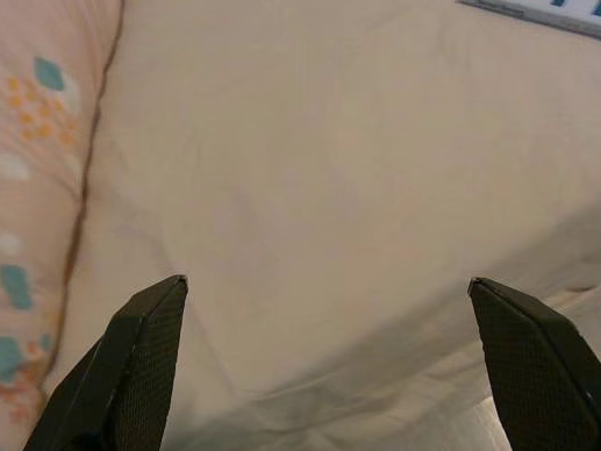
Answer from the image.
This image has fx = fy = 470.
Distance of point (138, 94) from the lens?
Around 42.6 cm

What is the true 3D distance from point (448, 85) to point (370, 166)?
Around 9.0 cm

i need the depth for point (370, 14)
Around 40.7 cm

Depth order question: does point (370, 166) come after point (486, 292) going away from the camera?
Yes

